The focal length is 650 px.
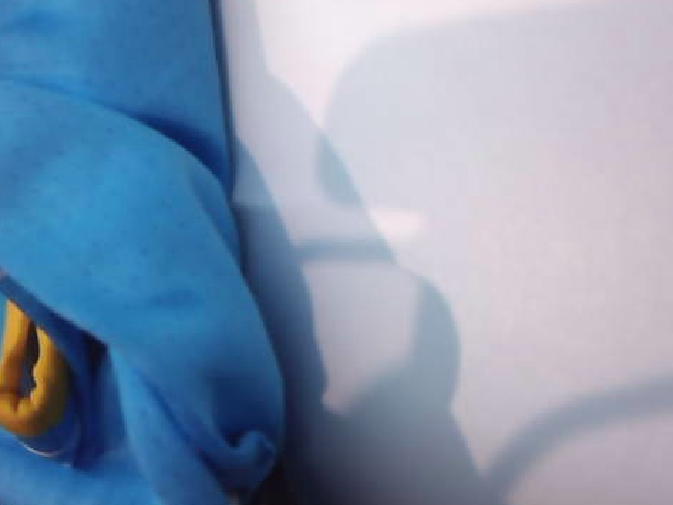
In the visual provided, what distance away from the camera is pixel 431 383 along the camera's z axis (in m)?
0.10

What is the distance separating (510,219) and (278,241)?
0.05 metres

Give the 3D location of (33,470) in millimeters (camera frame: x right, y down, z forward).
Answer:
(-78, 56, 167)

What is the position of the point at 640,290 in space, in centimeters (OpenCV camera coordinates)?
(3.8, 0.5, 8.2)

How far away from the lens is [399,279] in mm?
107

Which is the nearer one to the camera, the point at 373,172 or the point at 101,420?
the point at 373,172

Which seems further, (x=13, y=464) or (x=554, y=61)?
(x=13, y=464)

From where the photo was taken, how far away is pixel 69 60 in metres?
0.11

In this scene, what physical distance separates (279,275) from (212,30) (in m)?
0.05

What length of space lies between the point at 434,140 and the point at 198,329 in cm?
4.7

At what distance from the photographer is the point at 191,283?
0.333ft

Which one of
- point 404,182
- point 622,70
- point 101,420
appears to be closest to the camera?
point 622,70

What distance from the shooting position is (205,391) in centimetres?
9.8

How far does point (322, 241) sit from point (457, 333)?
1.21 inches

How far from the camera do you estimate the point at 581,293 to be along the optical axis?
87mm

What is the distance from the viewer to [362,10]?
0.11 meters

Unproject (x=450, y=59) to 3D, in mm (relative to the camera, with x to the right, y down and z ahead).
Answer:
(17, -29, 97)

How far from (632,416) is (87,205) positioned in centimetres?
8.5

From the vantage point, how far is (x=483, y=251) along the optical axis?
3.79 inches

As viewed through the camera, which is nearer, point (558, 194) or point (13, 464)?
point (558, 194)

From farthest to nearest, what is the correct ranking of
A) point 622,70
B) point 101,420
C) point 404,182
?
point 101,420 > point 404,182 > point 622,70

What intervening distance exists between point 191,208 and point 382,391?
4.4 cm

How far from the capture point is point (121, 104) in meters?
0.11
